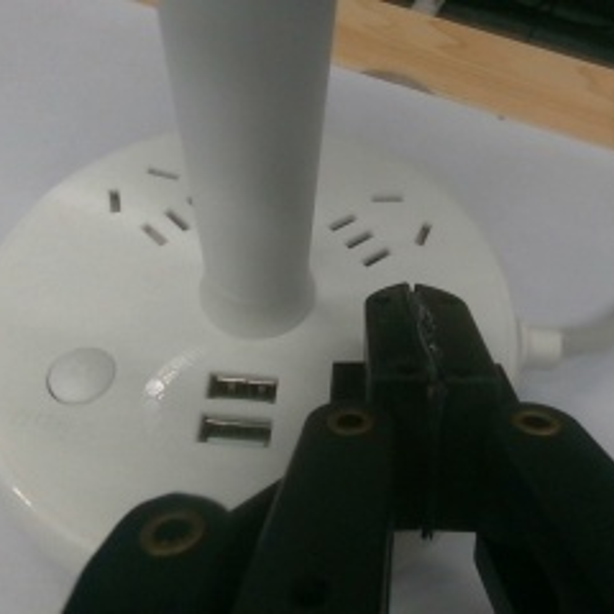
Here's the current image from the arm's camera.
The width across the round button at pixel x=80, y=377 works out to 12 mm.
The vector from the round button at pixel x=80, y=377 to the white stem at pixel x=251, y=154 has a length of 57 mm.
The image puts the round button at pixel x=80, y=377 at a depth of 106 mm.
